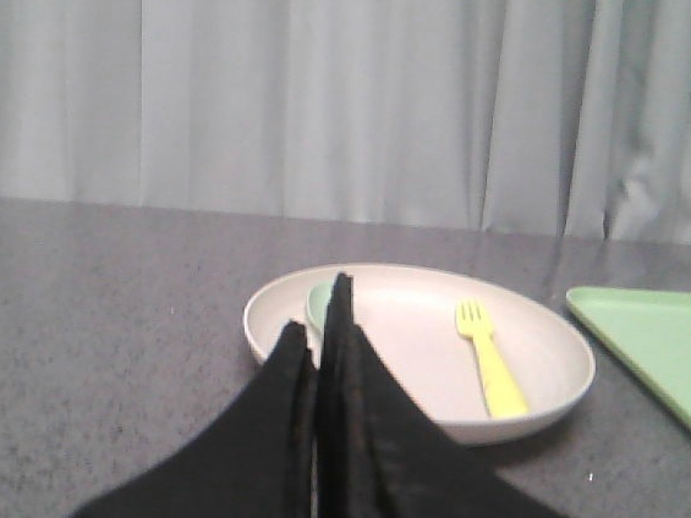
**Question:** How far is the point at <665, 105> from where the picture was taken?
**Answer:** 0.755 m.

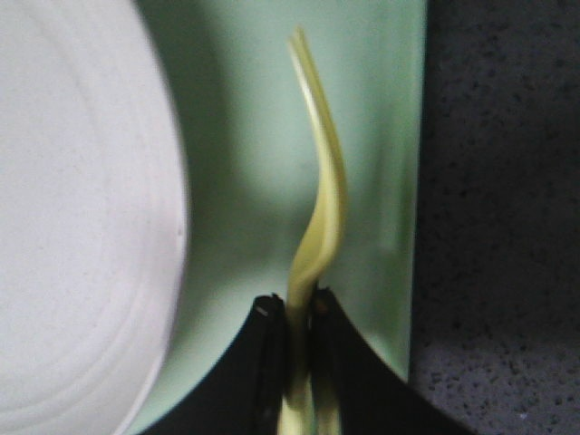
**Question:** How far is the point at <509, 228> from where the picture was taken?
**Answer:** 0.131 m.

